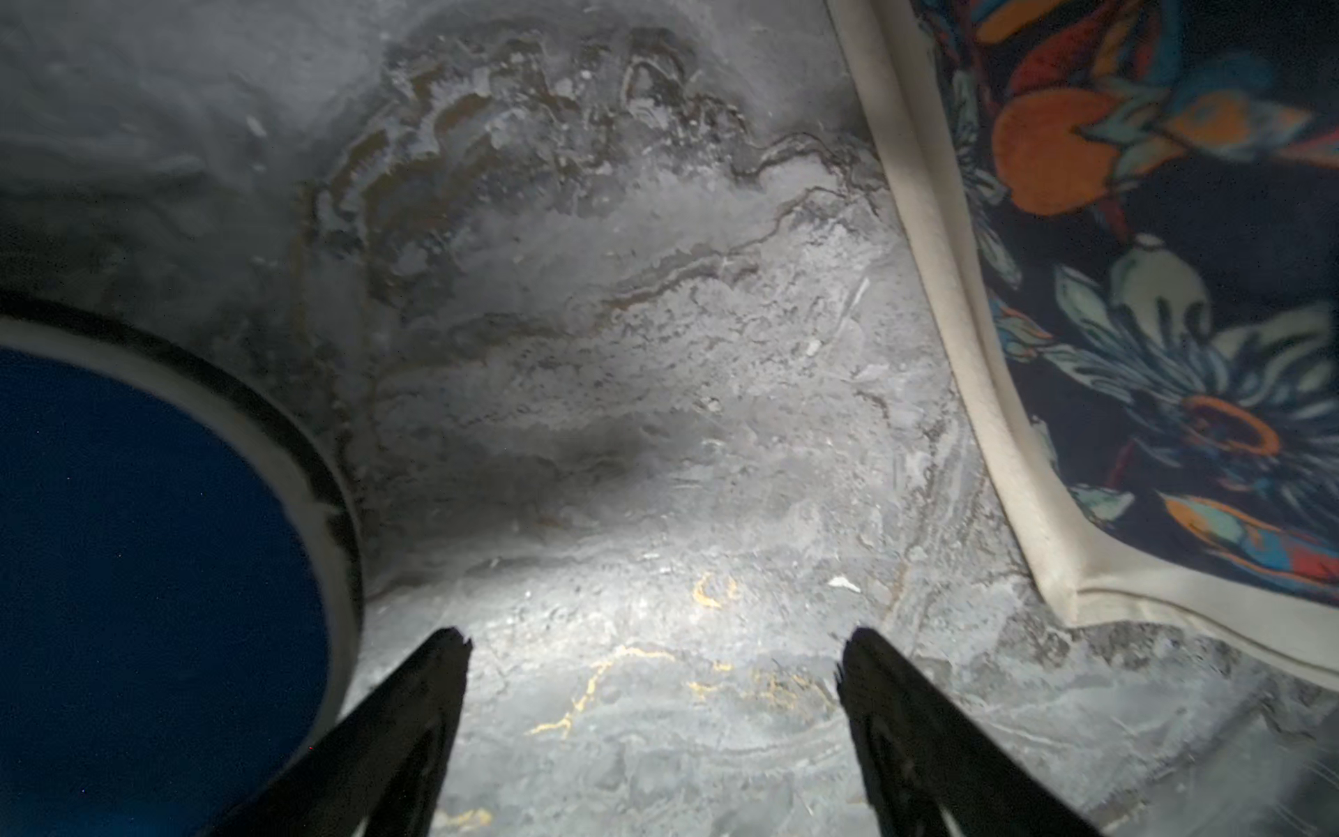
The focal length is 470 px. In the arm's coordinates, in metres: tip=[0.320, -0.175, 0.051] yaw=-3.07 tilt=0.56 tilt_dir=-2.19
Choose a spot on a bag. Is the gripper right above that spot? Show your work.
Bag: pixel (1160, 290)
Where the gripper would land: (608, 584)
Gap right in the picture ≈ 0.094 m
Gap up in the picture ≈ 0.070 m
Picture right, in the arm's axes = (cos(yaw), sin(yaw)) = (cos(-3.07), sin(-3.07)) = (-0.997, -0.072)
Picture up, in the arm's axes = (-sin(yaw), cos(yaw)) = (0.072, -0.997)
Move = gap right × picture right + gap up × picture up = 0.094 × (-0.997, -0.072) + 0.070 × (0.072, -0.997) = (-0.089, -0.077) m
New position = tip + move = (0.320, -0.175) + (-0.089, -0.077) = (0.231, -0.252) m
Length of the move = √((-0.089)² + (-0.077)²) = 0.118 m
Lined up (within 0.02 m)? 0.118 ≥ 0.02, so no
